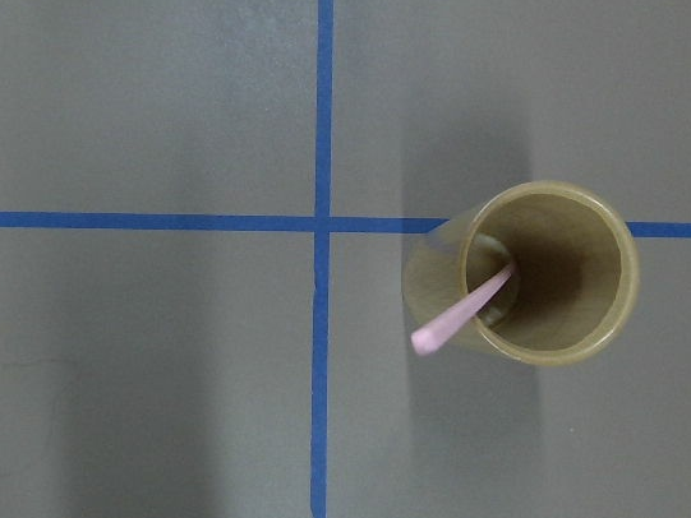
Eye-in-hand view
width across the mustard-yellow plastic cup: 7.9 centimeters
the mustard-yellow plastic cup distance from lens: 34.2 centimeters
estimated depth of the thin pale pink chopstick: 22.6 centimeters
